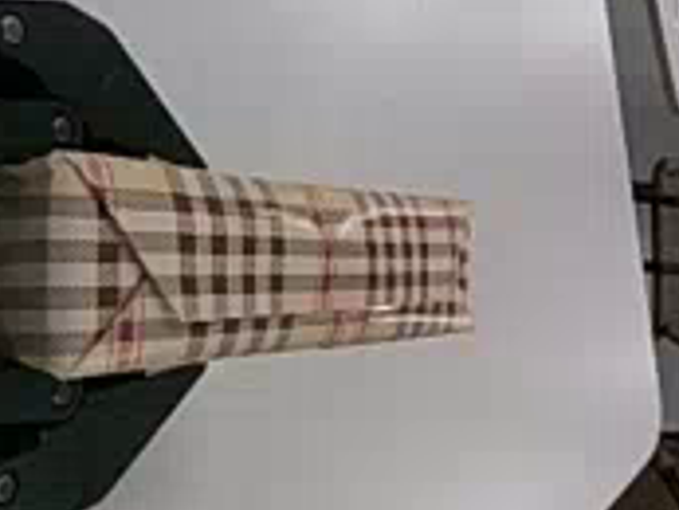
Operator: Calculate the distance from pixel <677, 268> to pixel <586, 241>. Report lengths in mm.
Robot: About 1104mm.
Operator: What is the Euclidean distance between pixel <198, 25> and pixel <417, 174>? Report lengths in mm.
Robot: About 126mm.
Operator: does pixel <194, 96> sit closer to the lens than pixel <469, 409> does
(Y/N)
Robot: Y.
